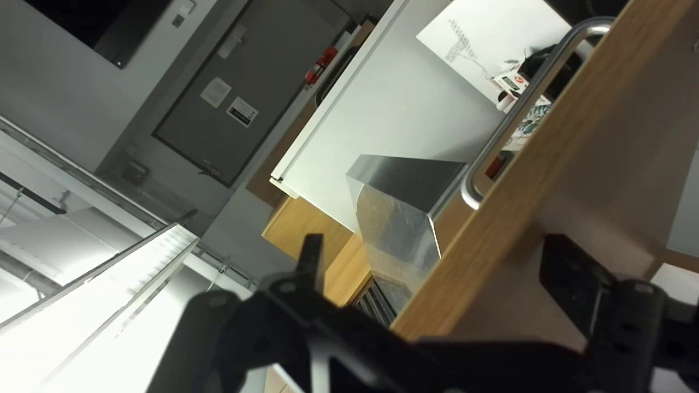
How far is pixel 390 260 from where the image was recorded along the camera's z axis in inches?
33.94

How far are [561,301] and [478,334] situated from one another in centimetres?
3.2

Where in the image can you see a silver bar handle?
(525, 106)

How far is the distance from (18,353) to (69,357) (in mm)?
125

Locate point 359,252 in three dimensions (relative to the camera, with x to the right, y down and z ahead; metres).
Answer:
(0.031, 0.212, 1.530)

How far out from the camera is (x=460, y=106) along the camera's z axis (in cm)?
172.8

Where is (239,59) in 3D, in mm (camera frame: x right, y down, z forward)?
(-1086, -1338, 3903)

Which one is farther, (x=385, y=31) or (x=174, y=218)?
(x=174, y=218)

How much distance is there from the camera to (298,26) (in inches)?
155.31

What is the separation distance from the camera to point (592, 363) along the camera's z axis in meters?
0.078

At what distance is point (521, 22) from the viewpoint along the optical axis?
3.766 feet

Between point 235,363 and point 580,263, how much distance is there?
0.365 feet

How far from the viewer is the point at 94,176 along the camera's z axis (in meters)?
2.779

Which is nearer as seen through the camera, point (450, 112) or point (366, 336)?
point (366, 336)

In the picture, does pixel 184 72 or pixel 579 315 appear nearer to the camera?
pixel 579 315

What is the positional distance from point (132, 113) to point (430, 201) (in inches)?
145.65

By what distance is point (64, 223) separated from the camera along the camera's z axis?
2.408 meters

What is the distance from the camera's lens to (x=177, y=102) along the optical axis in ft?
12.675
